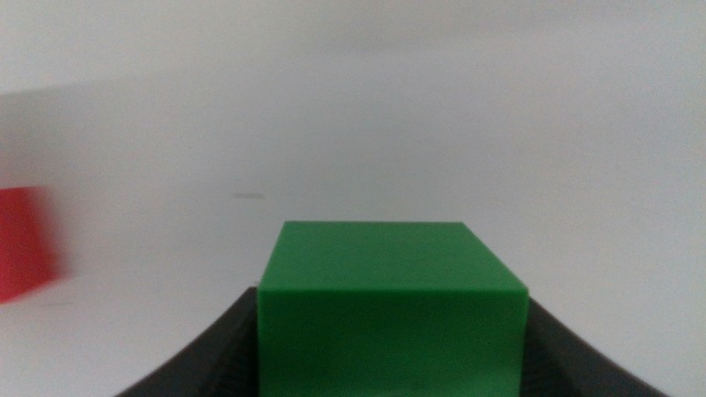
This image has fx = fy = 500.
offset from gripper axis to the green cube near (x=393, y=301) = 0.2 cm right; 1.6 cm up
